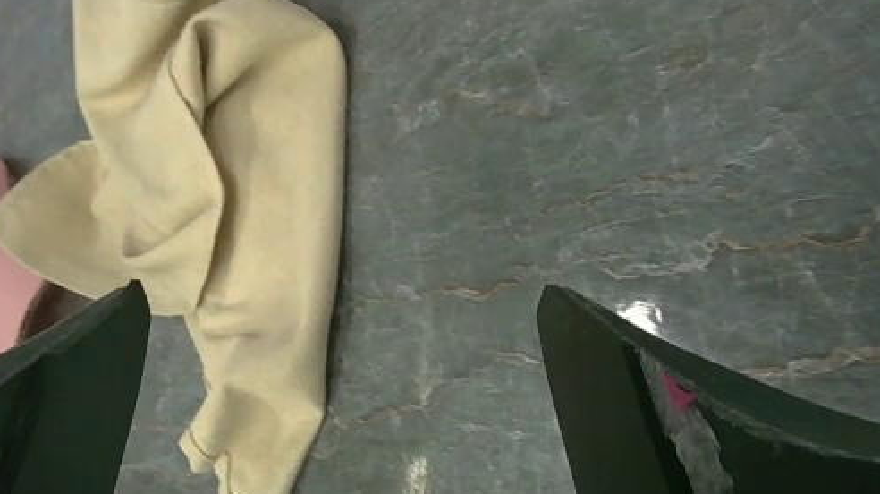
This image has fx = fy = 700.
gap fingertips the plain beige cloth napkin located at [201, 194] ... 25cm
